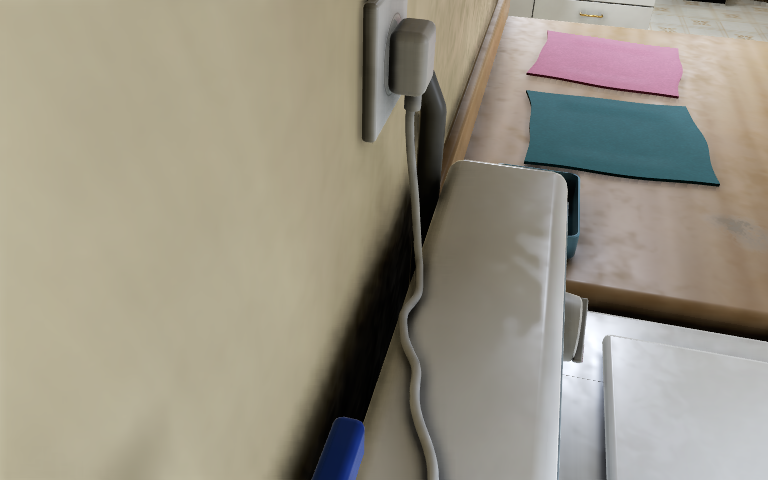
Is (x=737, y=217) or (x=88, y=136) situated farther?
(x=737, y=217)

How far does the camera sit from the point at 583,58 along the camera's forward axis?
1.298m

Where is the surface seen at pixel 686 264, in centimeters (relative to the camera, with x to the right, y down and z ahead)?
(34.6, 2.8, 77.1)

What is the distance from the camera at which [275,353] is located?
31.4 centimetres

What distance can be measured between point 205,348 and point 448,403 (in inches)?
7.91

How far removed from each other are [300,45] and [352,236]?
171 millimetres

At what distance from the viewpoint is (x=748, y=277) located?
75.4 cm

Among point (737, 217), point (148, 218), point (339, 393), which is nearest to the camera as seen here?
point (148, 218)

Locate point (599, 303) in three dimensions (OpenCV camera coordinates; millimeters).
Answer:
(234, 69, 733)

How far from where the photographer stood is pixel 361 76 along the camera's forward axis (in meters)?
0.389

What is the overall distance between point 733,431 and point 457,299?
0.947ft

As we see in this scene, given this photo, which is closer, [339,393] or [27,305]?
[27,305]

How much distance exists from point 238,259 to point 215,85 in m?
0.069

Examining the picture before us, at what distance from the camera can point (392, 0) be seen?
39.5cm

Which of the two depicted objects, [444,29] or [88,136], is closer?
[88,136]

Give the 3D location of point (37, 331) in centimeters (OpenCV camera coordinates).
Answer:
(-7.6, 2.0, 14.7)

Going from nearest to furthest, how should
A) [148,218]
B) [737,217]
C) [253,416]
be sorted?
[148,218]
[253,416]
[737,217]

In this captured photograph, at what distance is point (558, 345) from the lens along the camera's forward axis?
452 millimetres

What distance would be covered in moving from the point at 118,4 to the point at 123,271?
6.6 centimetres

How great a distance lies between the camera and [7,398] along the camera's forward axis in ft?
0.463

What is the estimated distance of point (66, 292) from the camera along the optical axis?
155 mm

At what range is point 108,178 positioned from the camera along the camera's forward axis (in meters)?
0.164

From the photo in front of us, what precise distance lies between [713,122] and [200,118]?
1070 millimetres
